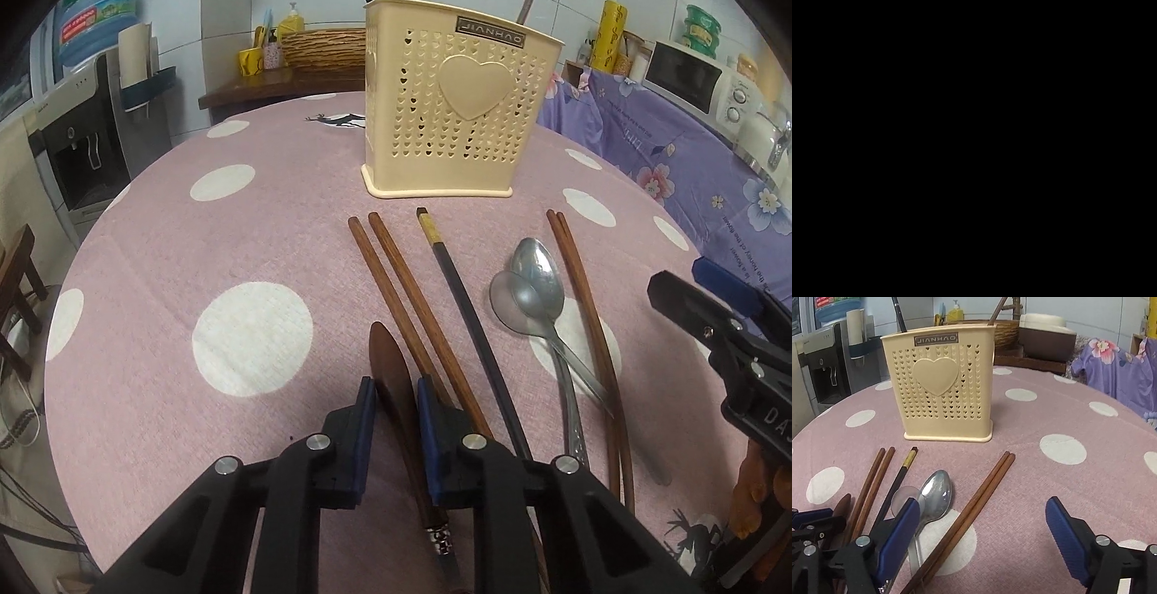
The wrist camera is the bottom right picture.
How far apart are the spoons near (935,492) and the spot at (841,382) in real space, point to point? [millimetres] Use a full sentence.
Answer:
The spoons near (935,492) and the spot at (841,382) sit about 932 millimetres from each other.
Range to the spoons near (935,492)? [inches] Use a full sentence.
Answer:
Looking through the camera, the spoons near (935,492) is about 7.4 inches away.
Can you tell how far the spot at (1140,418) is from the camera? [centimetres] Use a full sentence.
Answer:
From the viewpoint of this photo, the spot at (1140,418) is 33.7 centimetres away.
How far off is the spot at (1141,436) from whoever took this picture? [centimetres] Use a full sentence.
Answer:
The camera is separated from the spot at (1141,436) by 28.2 centimetres.
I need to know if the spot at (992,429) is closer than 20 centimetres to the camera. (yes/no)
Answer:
No
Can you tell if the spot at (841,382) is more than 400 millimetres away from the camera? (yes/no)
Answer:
Yes
